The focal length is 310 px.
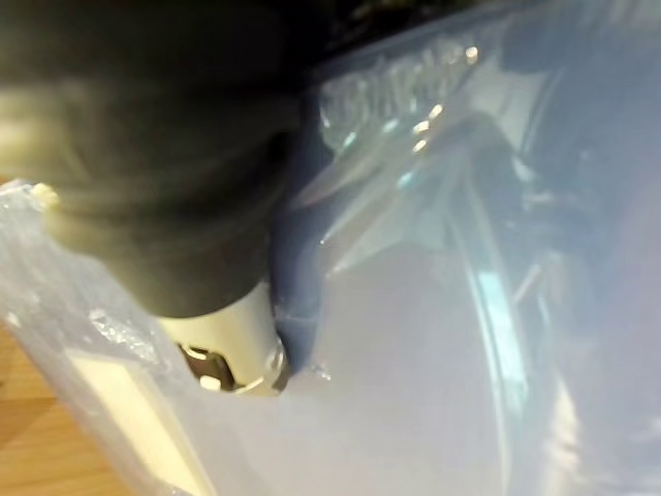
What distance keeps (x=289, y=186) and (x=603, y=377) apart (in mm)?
73

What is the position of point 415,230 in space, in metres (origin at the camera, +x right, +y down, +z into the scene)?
(0.019, -0.006, 0.063)

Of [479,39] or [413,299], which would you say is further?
[413,299]

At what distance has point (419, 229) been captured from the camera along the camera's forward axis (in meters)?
0.063

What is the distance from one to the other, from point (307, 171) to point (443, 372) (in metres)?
0.055

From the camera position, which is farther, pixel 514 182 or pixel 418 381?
pixel 418 381

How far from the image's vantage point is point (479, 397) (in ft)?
0.234

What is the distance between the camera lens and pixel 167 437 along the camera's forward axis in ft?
0.499

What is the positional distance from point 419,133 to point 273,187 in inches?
1.16

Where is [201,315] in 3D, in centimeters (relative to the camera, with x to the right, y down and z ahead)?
(-2.6, 1.2, 6.9)

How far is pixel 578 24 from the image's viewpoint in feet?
0.138

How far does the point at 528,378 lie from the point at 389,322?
0.100 feet

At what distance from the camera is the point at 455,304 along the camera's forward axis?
6.5 cm

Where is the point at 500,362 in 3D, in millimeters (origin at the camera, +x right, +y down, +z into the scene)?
(38, 22, 67)

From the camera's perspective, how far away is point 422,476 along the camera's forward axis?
0.090 meters

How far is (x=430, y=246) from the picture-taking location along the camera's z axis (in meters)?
0.063

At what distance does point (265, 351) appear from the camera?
80mm

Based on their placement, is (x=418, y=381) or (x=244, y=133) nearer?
(x=244, y=133)

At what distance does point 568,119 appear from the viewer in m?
0.049

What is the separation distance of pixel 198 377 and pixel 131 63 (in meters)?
0.071
